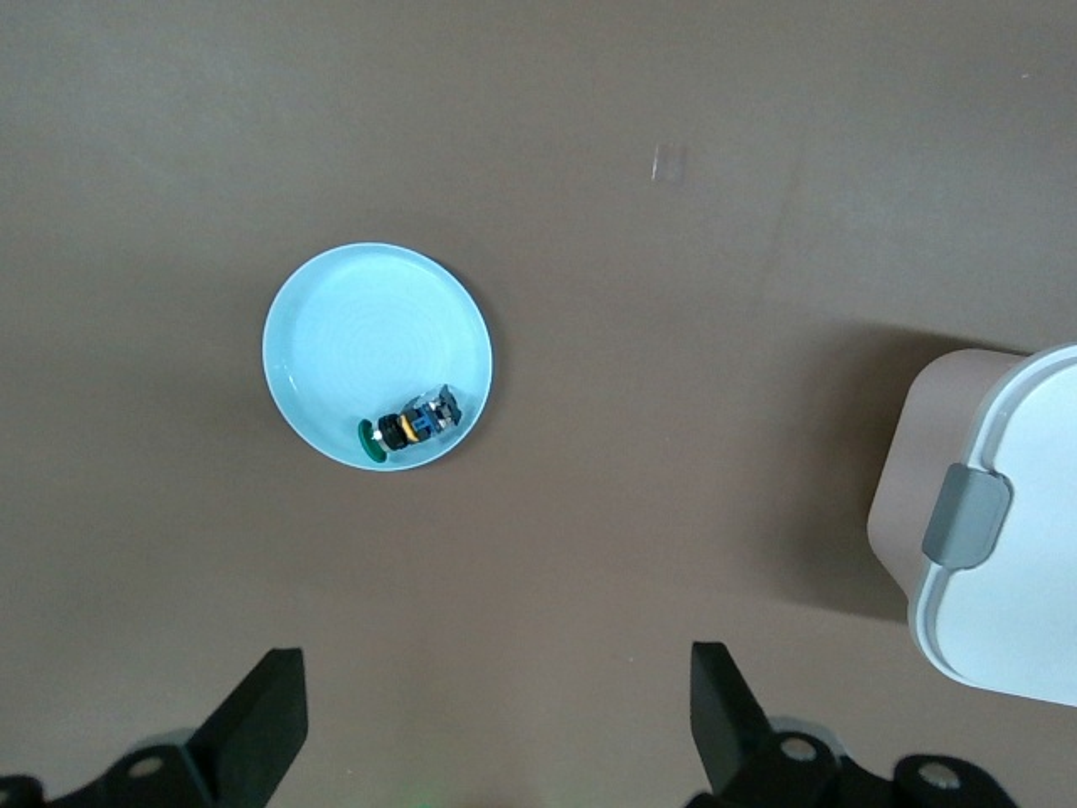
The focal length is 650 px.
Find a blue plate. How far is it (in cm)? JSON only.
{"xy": [372, 327], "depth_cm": 53.0}
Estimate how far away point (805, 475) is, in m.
0.554
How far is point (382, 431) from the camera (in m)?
0.521
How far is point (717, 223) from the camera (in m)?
0.505
